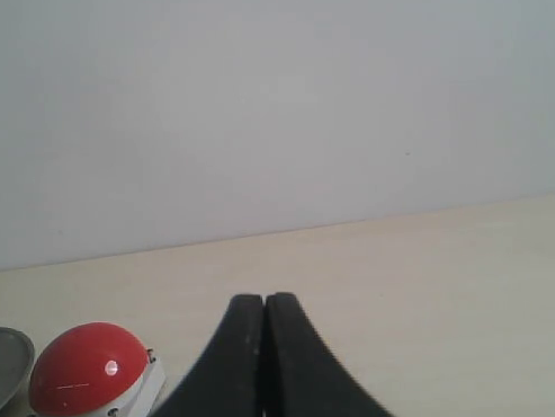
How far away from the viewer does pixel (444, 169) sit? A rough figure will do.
0.66m
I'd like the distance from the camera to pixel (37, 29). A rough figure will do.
0.60m
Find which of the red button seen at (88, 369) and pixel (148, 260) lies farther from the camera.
Pixel (148, 260)
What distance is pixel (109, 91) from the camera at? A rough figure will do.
0.63m
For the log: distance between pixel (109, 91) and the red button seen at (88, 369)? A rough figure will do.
0.34m
